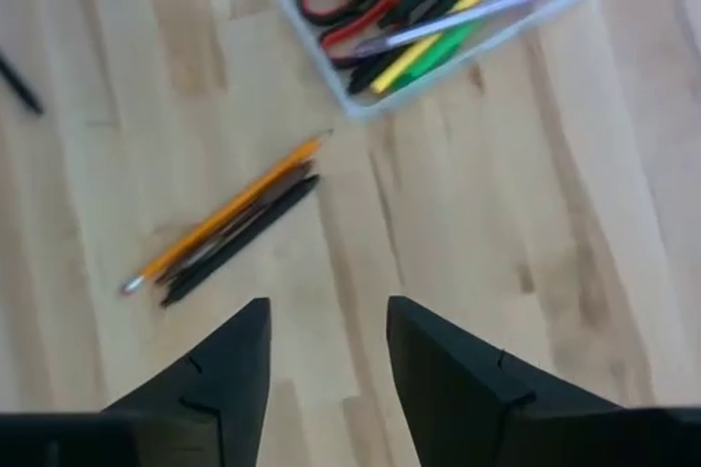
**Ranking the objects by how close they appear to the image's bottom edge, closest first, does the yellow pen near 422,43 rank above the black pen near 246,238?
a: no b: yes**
a

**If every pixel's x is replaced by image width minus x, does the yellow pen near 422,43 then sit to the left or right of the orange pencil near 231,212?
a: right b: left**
b

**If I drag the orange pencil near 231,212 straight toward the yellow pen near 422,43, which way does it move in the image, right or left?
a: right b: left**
a

